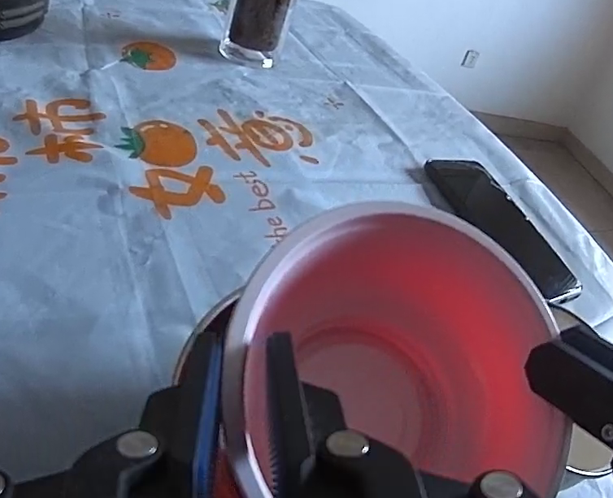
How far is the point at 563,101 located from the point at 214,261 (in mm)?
3305

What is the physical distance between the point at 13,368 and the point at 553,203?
0.480 meters

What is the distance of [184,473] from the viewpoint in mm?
75

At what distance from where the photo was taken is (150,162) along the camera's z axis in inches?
12.22

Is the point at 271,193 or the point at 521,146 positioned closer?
the point at 271,193

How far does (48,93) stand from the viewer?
1.085ft

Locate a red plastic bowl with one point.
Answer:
(390, 366)

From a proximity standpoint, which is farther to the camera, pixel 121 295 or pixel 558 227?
pixel 558 227

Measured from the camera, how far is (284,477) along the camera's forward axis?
7.7 centimetres

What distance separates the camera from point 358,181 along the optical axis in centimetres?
37.0

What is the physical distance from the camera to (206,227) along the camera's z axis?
11.12 inches

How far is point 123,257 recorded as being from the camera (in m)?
0.246

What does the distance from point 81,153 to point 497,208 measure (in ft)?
1.075

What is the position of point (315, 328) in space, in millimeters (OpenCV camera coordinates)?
(3, 28, 173)

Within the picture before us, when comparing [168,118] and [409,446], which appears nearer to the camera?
[409,446]

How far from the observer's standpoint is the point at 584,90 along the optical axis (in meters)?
2.898

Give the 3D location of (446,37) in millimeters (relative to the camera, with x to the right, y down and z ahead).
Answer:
(712, -1017, 2218)

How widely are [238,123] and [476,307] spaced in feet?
0.876
